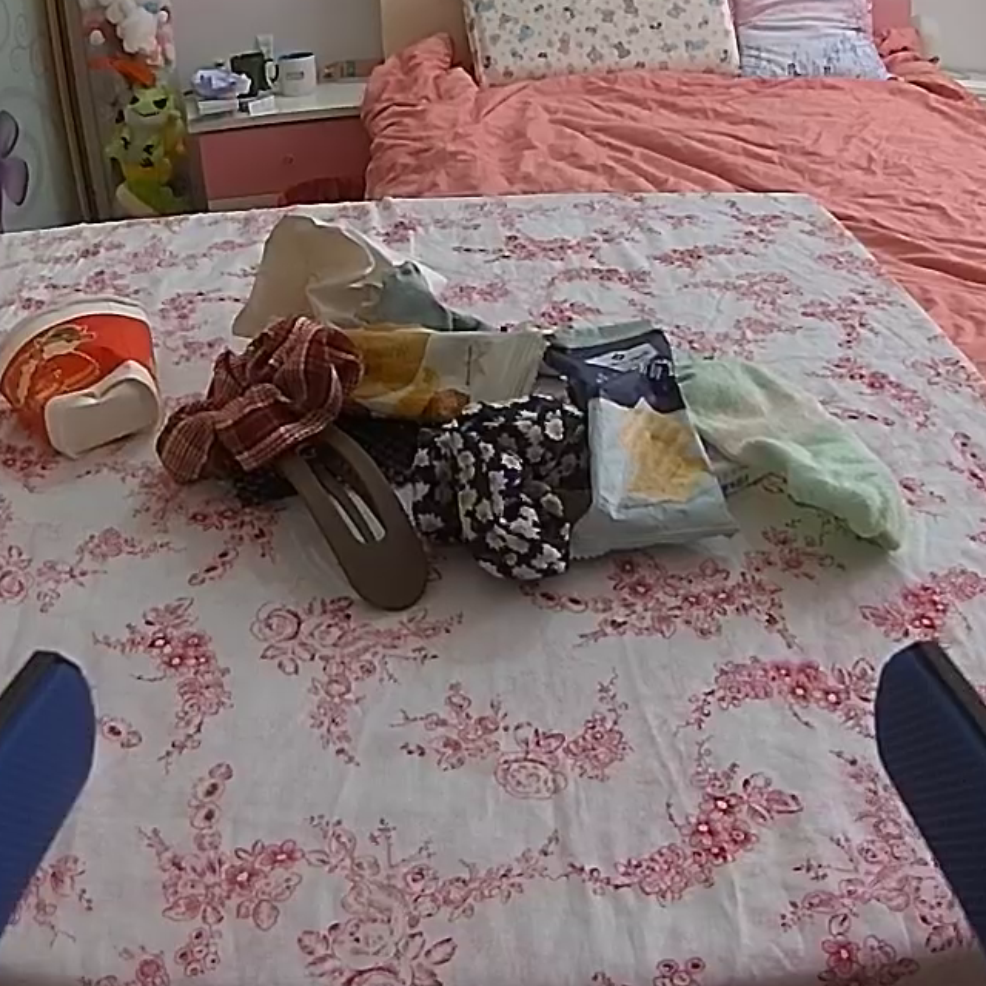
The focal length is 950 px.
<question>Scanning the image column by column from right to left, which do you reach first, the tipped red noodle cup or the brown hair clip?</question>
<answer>the brown hair clip</answer>
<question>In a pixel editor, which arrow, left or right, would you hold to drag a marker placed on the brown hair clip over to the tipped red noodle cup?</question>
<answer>left</answer>
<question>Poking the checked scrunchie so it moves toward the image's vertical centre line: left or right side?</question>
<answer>left</answer>
